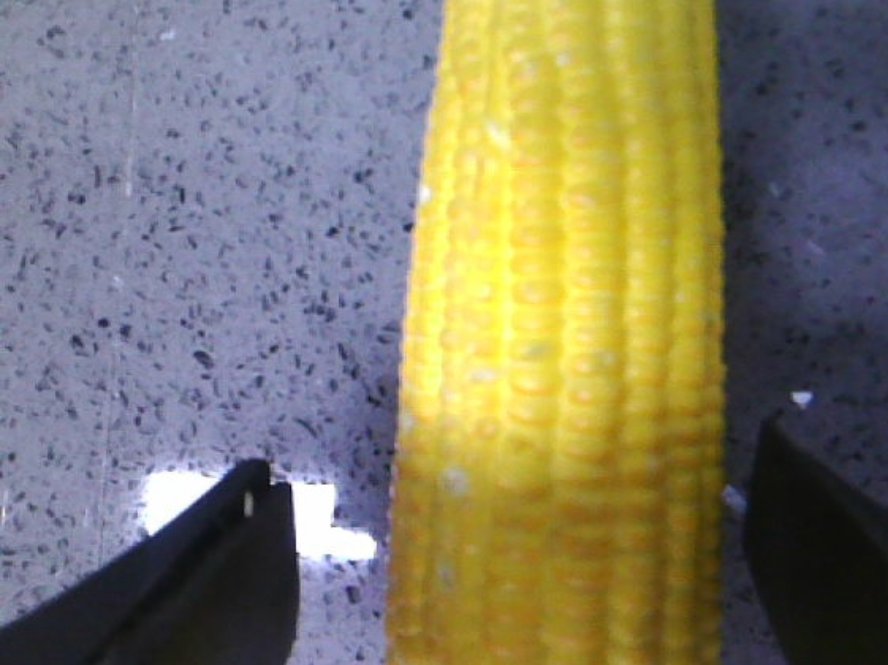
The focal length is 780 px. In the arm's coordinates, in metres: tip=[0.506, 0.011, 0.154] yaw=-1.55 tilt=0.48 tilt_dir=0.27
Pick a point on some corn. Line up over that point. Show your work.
Corn: pixel (562, 331)
Spot straight below the gripper: (521, 510)
Gap right in the picture ≈ 0.009 m
Gap up in the picture ≈ 0.026 m
Picture right, in the arm's axes = (cos(yaw), sin(yaw)) = (cos(-1.55), sin(-1.55)) = (0.021, -1.000)
Picture up, in the arm's axes = (-sin(yaw), cos(yaw)) = (1.000, 0.021)
Move = gap right × picture right + gap up × picture up = 0.009 × (0.021, -1.000) + 0.026 × (1.000, 0.021) = (0.026, -0.008) m
Target = tip + move = (0.506, 0.011) + (0.026, -0.008) = (0.532, 0.003) m
Distance to move = √(0.026² + (-0.008)²) = 0.027 m
Lined up before moving (within 0.02 m)? 0.027 ≥ 0.02, so no
